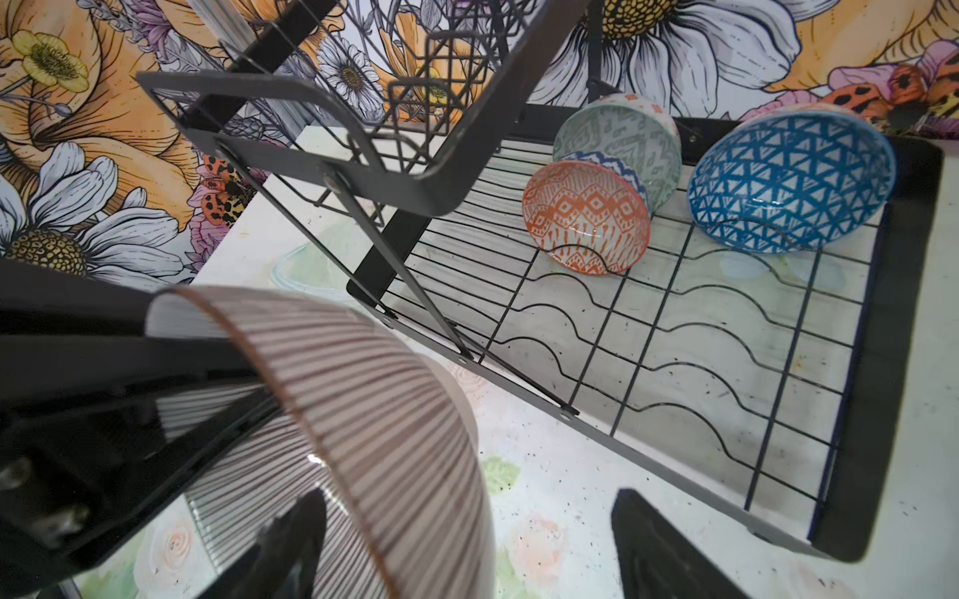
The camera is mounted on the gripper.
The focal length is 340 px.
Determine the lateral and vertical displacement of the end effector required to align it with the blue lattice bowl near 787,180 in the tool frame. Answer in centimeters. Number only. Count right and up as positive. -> [+27.6, +5.6]
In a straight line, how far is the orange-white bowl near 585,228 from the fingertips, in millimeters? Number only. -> 312
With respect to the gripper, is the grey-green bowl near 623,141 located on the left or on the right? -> right
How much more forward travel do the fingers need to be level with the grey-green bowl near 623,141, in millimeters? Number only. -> 315
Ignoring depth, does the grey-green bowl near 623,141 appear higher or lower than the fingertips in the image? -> higher
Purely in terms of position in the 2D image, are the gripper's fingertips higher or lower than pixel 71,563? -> higher
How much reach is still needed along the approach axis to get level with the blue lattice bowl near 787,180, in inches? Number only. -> 9.5
